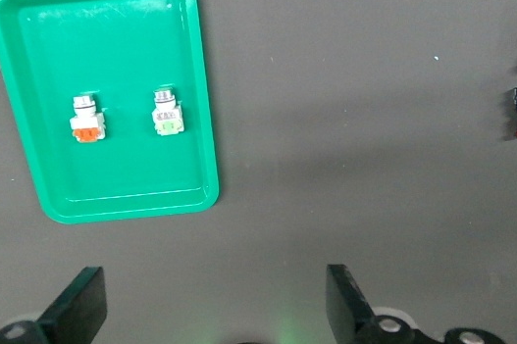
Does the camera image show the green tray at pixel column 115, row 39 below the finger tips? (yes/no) no
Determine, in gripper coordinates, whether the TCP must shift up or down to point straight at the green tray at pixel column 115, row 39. up
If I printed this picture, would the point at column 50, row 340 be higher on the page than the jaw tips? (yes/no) no
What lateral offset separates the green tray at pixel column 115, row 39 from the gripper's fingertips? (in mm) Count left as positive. 162
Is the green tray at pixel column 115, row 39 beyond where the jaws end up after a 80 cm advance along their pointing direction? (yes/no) no
